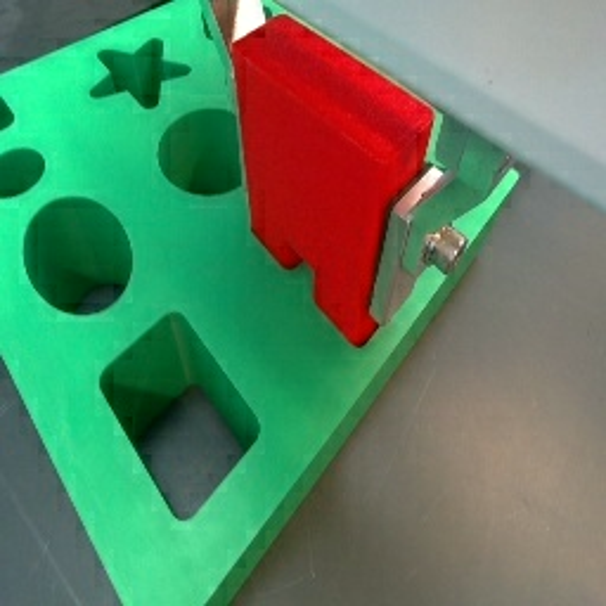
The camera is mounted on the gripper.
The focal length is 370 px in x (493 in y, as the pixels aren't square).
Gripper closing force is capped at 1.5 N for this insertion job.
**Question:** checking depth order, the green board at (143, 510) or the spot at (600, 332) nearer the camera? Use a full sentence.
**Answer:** When the green board at (143, 510) and the spot at (600, 332) are compared by distance to the camera, the closer is the green board at (143, 510).

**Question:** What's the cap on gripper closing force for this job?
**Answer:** The gripper closing force is capped at 1.5 N.

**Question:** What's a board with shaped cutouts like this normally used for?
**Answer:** Matching and inserting shaped pieces

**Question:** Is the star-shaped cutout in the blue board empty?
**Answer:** The board is actually green, and its star-shaped cutout looks empty.

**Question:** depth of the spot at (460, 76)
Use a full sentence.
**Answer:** The estimated depth of the spot at (460, 76) from the camera is 64 mm.

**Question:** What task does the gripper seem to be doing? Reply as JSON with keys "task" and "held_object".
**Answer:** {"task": "shape insertion", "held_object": "red block"}

